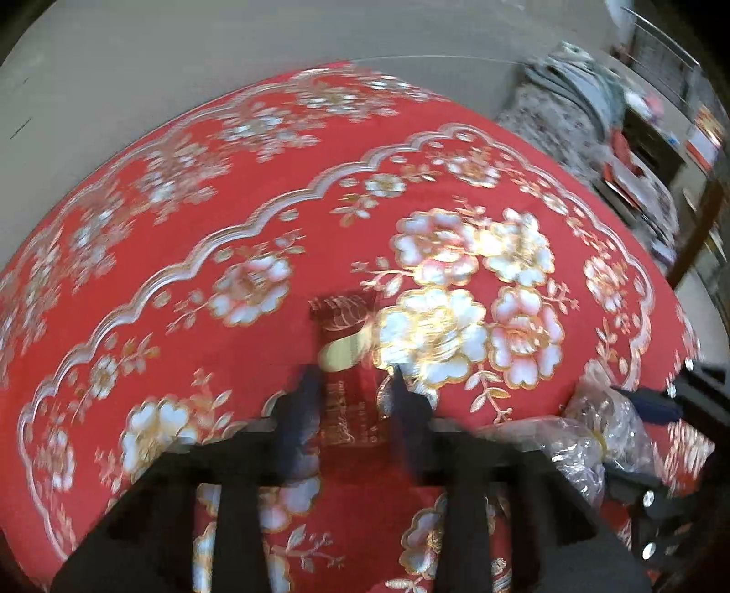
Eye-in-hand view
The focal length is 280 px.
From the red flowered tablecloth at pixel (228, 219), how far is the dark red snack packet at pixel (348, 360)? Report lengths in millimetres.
approximately 133 millimeters
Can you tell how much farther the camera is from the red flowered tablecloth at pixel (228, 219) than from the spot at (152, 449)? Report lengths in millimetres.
approximately 75 millimeters
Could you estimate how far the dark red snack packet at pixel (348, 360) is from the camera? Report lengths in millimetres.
approximately 123 millimeters
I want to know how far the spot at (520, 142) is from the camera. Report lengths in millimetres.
approximately 244 millimeters
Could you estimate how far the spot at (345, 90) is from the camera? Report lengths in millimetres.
approximately 299 millimeters
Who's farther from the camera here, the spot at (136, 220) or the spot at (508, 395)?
the spot at (136, 220)
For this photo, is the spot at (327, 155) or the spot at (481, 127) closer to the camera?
the spot at (327, 155)
